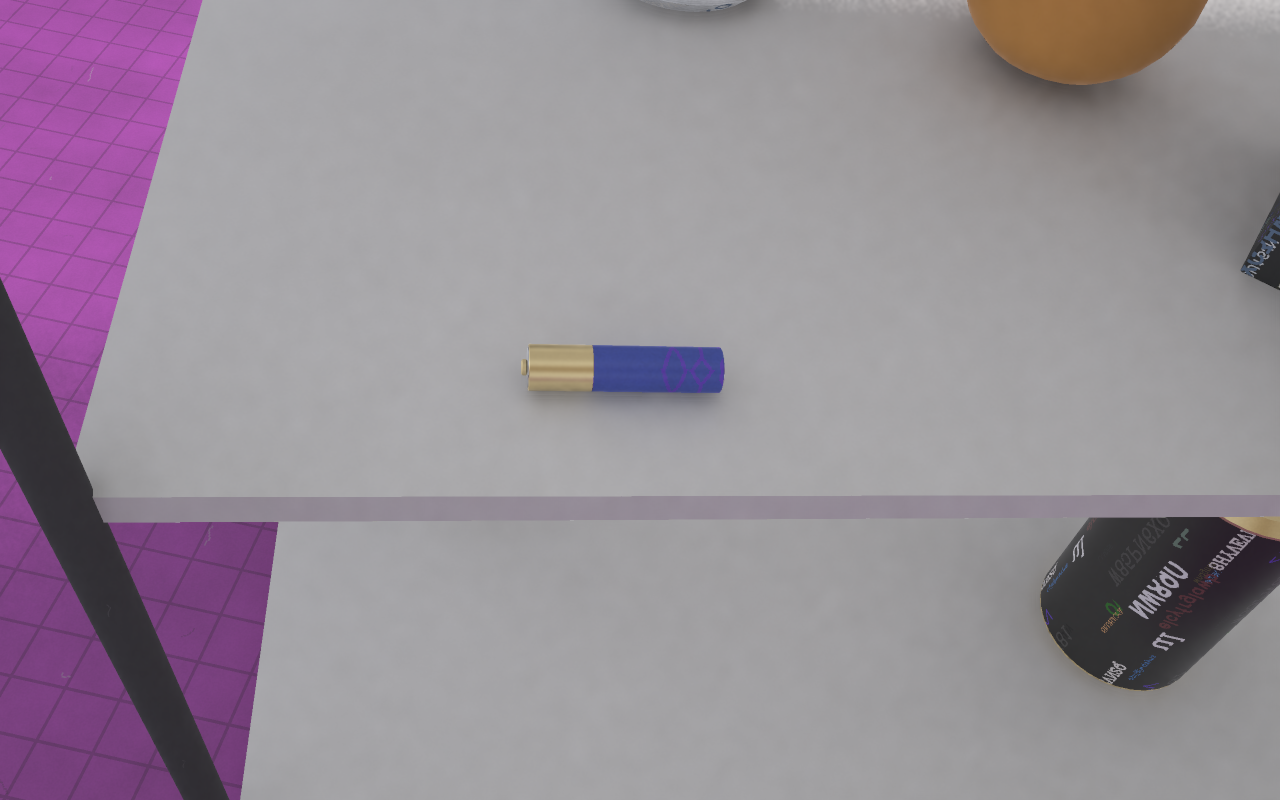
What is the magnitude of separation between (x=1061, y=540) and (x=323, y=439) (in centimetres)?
37.9

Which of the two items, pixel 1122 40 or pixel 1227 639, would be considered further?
pixel 1227 639

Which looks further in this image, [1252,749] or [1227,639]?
[1227,639]

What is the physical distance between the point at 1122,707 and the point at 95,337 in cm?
48.3

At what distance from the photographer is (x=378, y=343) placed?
0.862 ft

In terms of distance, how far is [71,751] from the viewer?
16.43 inches

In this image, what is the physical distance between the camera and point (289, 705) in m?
0.428

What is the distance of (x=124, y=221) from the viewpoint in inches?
23.19

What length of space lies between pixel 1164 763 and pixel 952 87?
28.2 cm

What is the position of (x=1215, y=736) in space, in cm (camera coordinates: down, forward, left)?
(13.6, 46.4, -23.2)

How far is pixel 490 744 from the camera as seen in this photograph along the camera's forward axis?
0.427 metres

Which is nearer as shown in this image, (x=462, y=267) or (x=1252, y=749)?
(x=462, y=267)

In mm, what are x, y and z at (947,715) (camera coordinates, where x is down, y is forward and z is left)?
(125, 456, -122)

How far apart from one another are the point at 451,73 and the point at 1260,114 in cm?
25.4

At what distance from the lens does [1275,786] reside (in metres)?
0.453

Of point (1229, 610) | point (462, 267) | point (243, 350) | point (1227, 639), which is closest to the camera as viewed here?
point (243, 350)

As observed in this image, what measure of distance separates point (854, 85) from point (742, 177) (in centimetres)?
6.1

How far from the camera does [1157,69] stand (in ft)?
1.230

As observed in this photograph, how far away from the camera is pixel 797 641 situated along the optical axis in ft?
1.540

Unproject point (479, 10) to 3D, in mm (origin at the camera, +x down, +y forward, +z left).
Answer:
(-119, 352, 49)

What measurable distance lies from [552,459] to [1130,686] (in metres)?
0.325

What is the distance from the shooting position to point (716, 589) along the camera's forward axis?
0.481m

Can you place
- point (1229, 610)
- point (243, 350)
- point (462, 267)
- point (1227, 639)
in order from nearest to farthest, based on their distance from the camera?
point (243, 350), point (462, 267), point (1229, 610), point (1227, 639)
